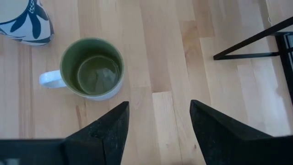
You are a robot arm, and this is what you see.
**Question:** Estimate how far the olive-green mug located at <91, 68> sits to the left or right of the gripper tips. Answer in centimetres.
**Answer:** 12.2 cm to the left

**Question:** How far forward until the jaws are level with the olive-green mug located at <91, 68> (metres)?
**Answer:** 0.203 m

